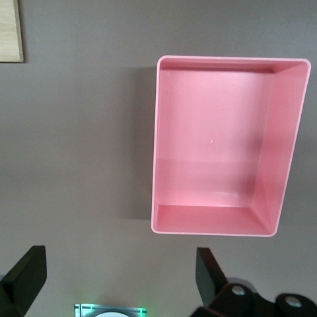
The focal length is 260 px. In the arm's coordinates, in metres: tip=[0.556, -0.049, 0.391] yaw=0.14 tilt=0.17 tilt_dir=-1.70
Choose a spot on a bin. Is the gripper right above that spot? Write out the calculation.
Bin: at (271, 131)
Going straight down, the gripper lands at: (141, 137)
Offset right in the image ≈ 0.256 m
Offset up in the image ≈ 0.015 m
Image right, in the arm's axes = (cos(yaw), sin(yaw)) = (cos(0.14), sin(0.14)) = (0.990, 0.140)
Image up, in the arm's axes = (-sin(yaw), cos(yaw)) = (-0.140, 0.990)
Move = offset right × image right + offset up × image up = 0.256 × (0.990, 0.140) + 0.015 × (-0.140, 0.990) = (0.251, 0.051) m
Target = tip + move = (0.556, -0.049) + (0.251, 0.051) = (0.807, 0.002) m
Length of the move = √(0.251² + 0.051²) = 0.256 m
Lined up (within 0.02 m)? 0.256 ≥ 0.02, so no
